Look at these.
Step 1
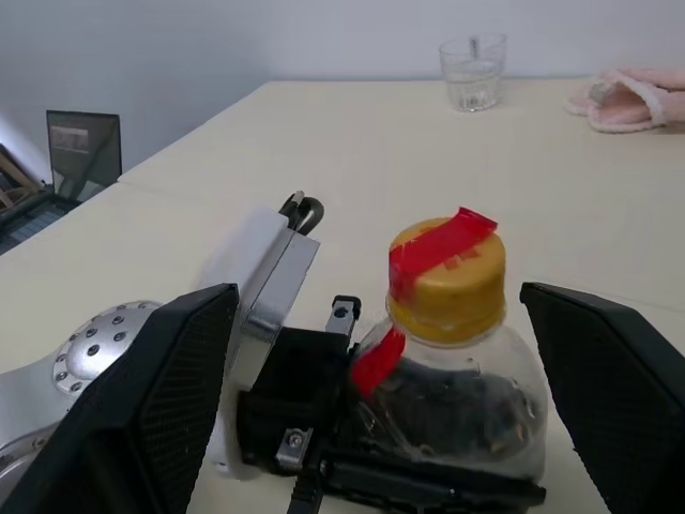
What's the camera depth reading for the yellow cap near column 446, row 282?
10 centimetres
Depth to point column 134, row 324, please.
20 centimetres
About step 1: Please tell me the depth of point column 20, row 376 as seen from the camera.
19 centimetres
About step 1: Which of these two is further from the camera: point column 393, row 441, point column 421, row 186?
point column 421, row 186
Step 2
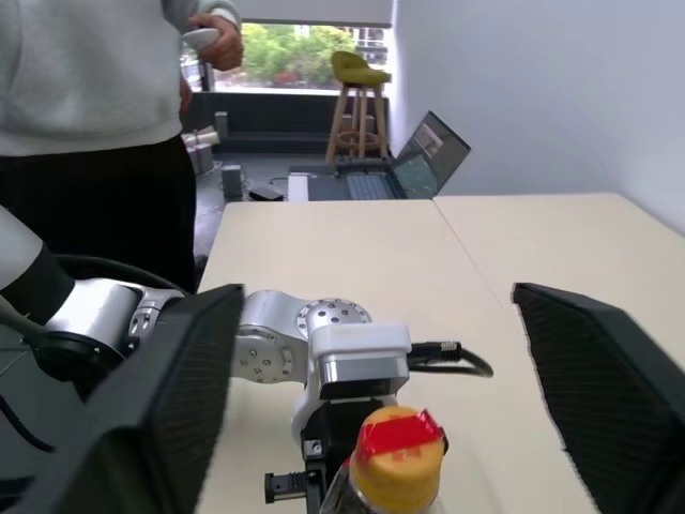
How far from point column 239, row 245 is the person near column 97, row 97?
31 centimetres
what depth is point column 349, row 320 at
29 centimetres
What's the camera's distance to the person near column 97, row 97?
64 centimetres
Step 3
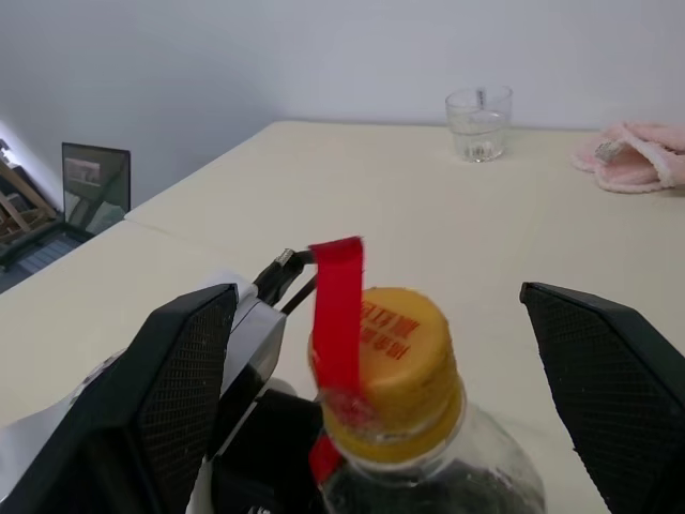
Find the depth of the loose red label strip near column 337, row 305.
8 centimetres
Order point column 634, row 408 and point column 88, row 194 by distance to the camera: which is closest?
point column 634, row 408
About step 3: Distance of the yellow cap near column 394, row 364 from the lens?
8 centimetres
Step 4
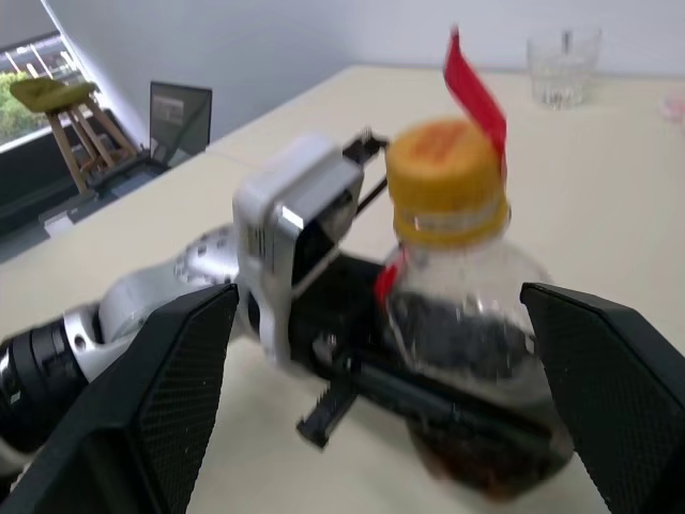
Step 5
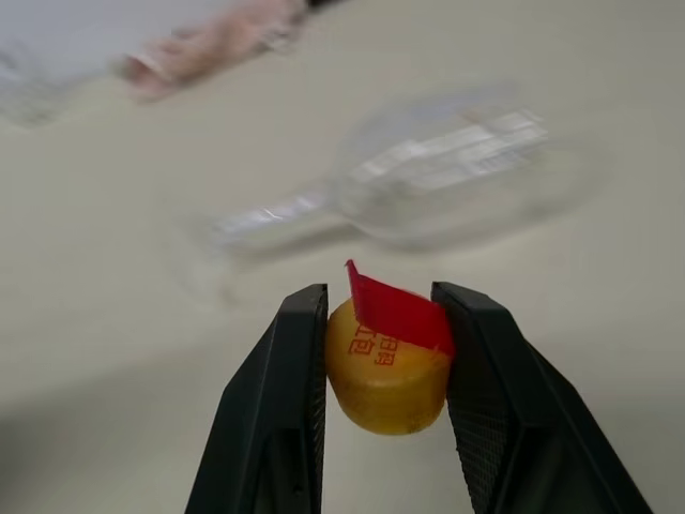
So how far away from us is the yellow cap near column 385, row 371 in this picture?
7 centimetres
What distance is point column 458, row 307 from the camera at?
8 centimetres
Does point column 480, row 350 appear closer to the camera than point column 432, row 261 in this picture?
yes
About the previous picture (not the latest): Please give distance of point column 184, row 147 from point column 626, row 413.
107 centimetres
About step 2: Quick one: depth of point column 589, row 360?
7 centimetres
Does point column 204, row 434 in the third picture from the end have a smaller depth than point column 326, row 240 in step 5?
yes
